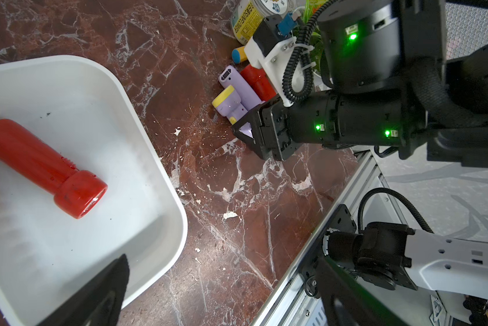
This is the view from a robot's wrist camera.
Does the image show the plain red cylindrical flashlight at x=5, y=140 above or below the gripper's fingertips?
Above
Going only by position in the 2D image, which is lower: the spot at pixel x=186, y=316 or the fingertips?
The spot at pixel x=186, y=316
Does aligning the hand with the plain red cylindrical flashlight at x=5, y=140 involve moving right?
No
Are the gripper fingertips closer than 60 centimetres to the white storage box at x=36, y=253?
Yes
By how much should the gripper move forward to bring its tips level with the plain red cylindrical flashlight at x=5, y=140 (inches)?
4.7
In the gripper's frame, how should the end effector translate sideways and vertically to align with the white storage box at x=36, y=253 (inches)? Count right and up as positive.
(-8.0, -3.8)
